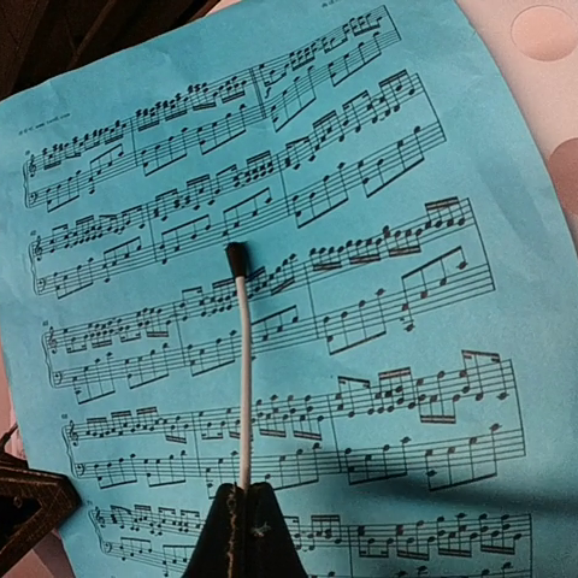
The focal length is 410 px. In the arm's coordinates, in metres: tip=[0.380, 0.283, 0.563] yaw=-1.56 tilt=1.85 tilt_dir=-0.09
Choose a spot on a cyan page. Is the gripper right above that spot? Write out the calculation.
Cyan page: pixel (351, 242)
Going straight down, the gripper lands at: (244, 500)
Offset right in the image ≈ 0.046 m
Offset up in the image ≈ 0.018 m
Image right, in the arm's axes = (cos(yaw), sin(yaw)) = (cos(-1.56), sin(-1.56)) = (0.011, -1.000)
Image up, in the arm's axes = (-sin(yaw), cos(yaw)) = (1.000, 0.011)
Move = offset right × image right + offset up × image up = 0.046 × (0.011, -1.000) + 0.018 × (1.000, 0.011) = (0.019, -0.046) m
Target = tip + move = (0.380, 0.283) + (0.019, -0.046) = (0.399, 0.237) m
Length of the move = √(0.019² + (-0.046)²) = 0.050 m
Lined up (within 0.02 m)? 0.050 ≥ 0.02, so no
